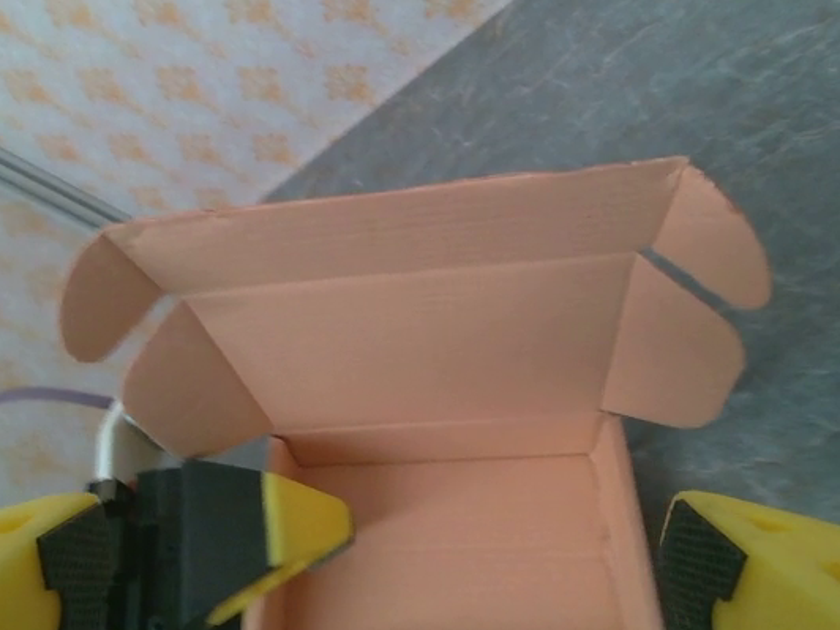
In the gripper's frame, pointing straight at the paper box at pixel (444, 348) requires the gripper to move down.
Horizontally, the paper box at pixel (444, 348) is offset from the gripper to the right.
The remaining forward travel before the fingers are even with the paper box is 118 mm.
